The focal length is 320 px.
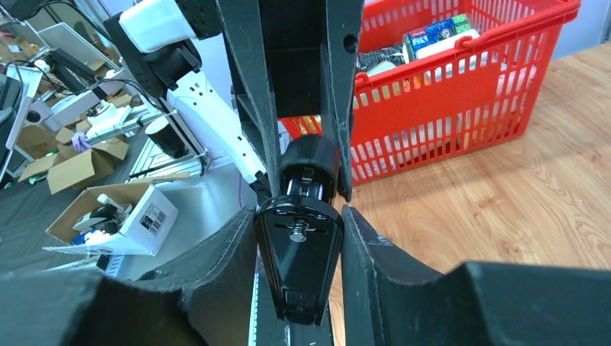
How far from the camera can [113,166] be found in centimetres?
282.2

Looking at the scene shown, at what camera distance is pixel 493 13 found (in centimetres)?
59.9

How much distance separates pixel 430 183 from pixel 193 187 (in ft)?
1.88

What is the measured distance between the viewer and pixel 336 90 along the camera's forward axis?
165mm

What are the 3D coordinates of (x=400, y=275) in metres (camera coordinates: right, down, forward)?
(0.021, 0.022, 0.070)

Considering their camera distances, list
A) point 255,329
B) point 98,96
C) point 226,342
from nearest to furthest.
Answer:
point 226,342 → point 255,329 → point 98,96

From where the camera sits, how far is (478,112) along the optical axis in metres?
0.54

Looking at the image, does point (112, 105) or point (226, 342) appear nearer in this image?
point (226, 342)

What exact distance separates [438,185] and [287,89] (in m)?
0.47

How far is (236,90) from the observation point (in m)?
0.20

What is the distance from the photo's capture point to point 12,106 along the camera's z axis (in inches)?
18.40

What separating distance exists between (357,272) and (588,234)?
1.678ft

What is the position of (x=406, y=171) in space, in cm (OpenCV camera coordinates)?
(19.7, -0.2, 62.9)

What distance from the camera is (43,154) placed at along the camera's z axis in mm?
3317

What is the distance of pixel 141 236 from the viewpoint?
0.66 metres

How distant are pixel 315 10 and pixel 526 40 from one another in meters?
0.42

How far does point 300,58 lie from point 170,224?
26.25 inches

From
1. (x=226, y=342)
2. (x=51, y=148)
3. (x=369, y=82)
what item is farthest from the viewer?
(x=51, y=148)

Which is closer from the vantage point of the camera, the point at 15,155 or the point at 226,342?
the point at 226,342

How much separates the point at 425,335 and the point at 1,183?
4941 millimetres

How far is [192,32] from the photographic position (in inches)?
14.21

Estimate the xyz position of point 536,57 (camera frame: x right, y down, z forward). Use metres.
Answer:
(0.335, -0.168, 0.471)

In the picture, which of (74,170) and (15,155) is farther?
(15,155)
